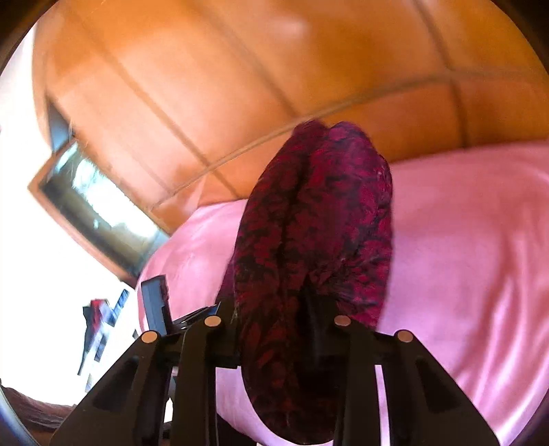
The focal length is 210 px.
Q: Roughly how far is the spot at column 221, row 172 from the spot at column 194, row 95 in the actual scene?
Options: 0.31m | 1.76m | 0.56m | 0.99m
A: 0.31m
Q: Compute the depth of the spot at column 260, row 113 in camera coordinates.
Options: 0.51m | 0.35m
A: 0.51m
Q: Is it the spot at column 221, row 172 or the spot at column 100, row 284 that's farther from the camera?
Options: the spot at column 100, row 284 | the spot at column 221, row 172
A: the spot at column 100, row 284
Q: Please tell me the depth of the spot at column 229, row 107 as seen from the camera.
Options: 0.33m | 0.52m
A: 0.52m
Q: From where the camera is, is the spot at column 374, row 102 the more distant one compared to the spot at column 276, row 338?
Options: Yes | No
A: Yes
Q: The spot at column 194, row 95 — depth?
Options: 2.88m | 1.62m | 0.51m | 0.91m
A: 0.51m
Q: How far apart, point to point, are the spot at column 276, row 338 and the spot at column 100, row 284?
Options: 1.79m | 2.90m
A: 2.90m
